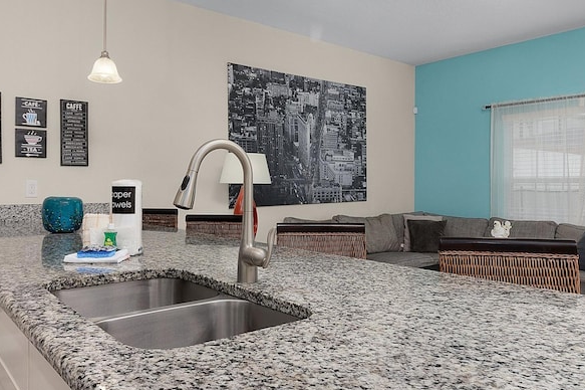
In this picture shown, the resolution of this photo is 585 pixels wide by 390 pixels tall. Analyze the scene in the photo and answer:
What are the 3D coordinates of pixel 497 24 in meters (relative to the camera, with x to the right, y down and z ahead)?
(1.89, -1.57, 4.29)

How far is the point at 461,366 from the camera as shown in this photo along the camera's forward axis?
2.08 feet

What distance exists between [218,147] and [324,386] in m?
0.70

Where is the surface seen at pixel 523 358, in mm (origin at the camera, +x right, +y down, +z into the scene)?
(334, 236, 668)

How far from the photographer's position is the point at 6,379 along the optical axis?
115cm

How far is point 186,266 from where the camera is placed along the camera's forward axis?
1.38 metres

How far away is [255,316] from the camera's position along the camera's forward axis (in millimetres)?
1072

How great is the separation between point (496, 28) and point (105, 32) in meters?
3.47

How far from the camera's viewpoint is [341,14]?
405 cm

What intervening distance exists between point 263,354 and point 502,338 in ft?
1.30

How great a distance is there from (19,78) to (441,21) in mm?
3448

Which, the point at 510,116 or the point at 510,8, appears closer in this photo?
the point at 510,8

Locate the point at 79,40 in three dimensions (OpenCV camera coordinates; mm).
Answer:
(-1520, -1100, 3319)

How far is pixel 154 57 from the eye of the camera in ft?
12.1

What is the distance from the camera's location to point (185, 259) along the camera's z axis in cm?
150

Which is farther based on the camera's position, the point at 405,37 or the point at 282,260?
the point at 405,37

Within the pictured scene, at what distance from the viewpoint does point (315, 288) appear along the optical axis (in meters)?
1.09

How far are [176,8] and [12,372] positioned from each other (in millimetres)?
3350

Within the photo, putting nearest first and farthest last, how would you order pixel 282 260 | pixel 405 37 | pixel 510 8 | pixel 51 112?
pixel 282 260
pixel 51 112
pixel 510 8
pixel 405 37

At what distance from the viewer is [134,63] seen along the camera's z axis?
141 inches

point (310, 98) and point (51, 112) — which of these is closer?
point (51, 112)

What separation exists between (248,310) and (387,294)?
0.33 m

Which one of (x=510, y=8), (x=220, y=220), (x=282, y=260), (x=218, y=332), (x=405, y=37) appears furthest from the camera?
(x=405, y=37)
